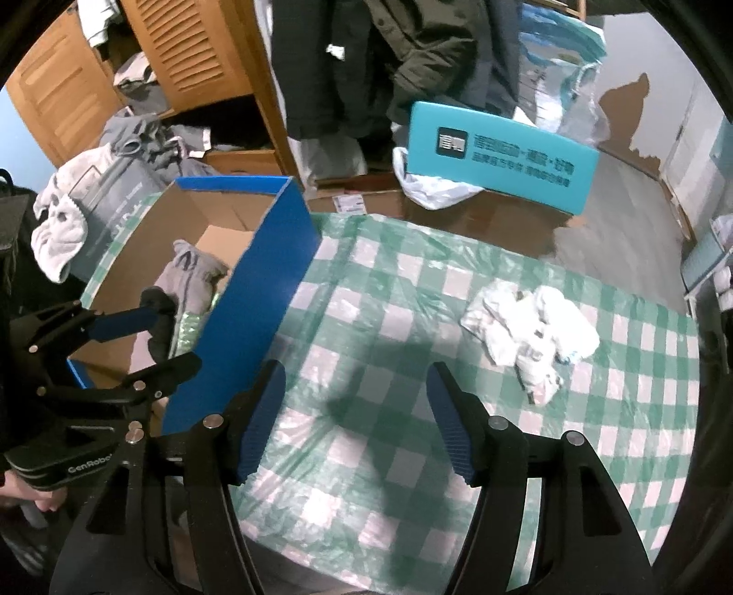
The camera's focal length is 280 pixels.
dist the spot at (x=353, y=229) to the teal box at (x=500, y=155) (cm)	29
the teal box at (x=500, y=155) rearward offset from the spot at (x=270, y=193) (cm)	9
distance camera to the spot at (x=553, y=149) (cm)	33
the spot at (x=270, y=463) distance from viewpoint (cm)	23
camera range to the spot at (x=219, y=381) (cm)	22
the spot at (x=220, y=169) to the spot at (x=353, y=229) depth separation (cm)	54
the spot at (x=497, y=146) camera distance (cm)	37
